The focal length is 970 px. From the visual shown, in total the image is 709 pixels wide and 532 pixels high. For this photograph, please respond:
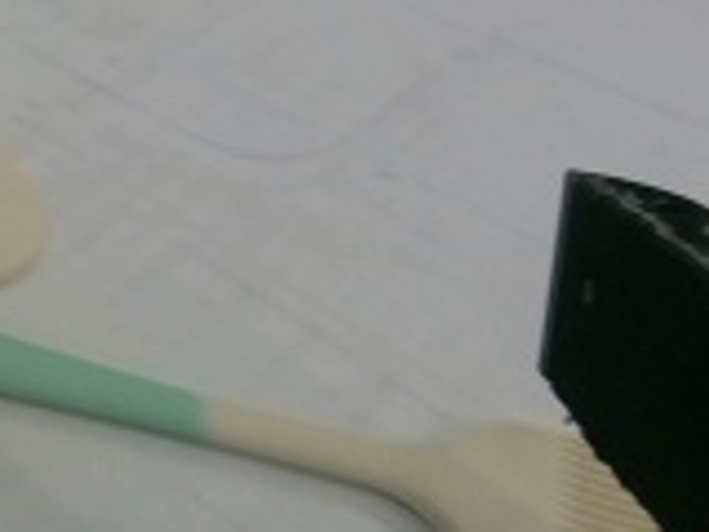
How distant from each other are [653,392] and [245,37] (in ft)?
0.74

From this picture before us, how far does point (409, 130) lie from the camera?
0.27 m

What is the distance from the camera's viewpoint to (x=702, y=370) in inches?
3.46

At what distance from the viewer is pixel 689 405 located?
0.09 metres

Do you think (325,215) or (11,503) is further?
(325,215)

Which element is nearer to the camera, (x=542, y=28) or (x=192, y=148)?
(x=192, y=148)

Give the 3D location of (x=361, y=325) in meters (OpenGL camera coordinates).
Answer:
(0.000, -0.013, -0.220)

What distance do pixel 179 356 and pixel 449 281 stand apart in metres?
0.07

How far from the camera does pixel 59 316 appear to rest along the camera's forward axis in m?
0.21

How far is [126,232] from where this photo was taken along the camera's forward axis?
0.23 meters

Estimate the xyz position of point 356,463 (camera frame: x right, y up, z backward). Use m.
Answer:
(-0.001, -0.037, -0.192)

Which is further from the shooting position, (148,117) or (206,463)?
(148,117)

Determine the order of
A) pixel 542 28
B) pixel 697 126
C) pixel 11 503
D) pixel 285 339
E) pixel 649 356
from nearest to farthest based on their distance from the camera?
1. pixel 649 356
2. pixel 11 503
3. pixel 285 339
4. pixel 697 126
5. pixel 542 28

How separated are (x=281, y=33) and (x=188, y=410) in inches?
5.78

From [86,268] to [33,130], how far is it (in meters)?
0.06

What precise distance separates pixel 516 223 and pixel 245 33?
107 mm

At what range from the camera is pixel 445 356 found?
0.22 m

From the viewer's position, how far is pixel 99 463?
0.18m

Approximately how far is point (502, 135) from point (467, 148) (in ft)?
0.04

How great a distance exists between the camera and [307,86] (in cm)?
28.2

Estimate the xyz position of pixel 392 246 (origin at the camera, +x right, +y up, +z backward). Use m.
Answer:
(0.008, 0.005, -0.238)

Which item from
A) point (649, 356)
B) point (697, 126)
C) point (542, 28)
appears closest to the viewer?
point (649, 356)

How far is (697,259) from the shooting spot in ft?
0.29
